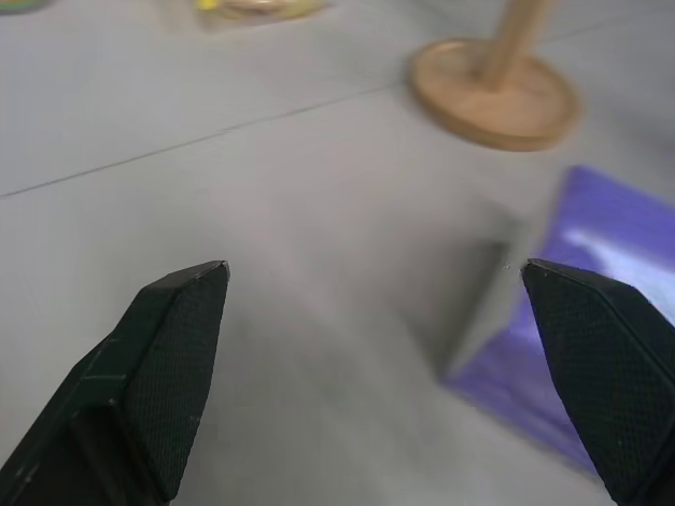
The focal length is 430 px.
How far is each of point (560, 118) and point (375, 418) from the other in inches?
10.68

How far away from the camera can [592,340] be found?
0.244 ft

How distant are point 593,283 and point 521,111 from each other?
0.926 ft

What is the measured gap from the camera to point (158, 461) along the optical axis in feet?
0.212

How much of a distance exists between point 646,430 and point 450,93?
30.0 centimetres

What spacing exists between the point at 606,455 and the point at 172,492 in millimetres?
73

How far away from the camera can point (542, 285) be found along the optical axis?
0.312ft

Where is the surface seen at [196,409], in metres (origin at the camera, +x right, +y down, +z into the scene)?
(-0.026, 0.029, 0.079)

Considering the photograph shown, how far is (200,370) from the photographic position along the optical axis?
82 millimetres

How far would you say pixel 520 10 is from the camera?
10.97 inches

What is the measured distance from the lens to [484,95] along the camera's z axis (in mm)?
324

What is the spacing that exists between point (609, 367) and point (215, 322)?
0.076 m

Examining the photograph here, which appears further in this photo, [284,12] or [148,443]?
[284,12]

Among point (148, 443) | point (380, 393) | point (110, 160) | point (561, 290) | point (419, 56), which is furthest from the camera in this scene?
point (419, 56)

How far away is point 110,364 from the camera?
0.062 meters

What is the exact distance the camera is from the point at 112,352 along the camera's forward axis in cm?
6.4

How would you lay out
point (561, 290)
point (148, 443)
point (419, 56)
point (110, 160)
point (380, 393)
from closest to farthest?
point (148, 443) < point (561, 290) < point (380, 393) < point (110, 160) < point (419, 56)

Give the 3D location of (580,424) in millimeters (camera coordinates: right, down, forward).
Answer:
(45, 32, 78)

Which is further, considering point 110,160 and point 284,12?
point 284,12

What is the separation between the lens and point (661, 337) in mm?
64

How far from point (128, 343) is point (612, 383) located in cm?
7.8

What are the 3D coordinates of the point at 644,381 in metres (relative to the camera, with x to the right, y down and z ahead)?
(0.046, 0.019, 0.062)

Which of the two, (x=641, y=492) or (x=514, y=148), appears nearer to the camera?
(x=641, y=492)
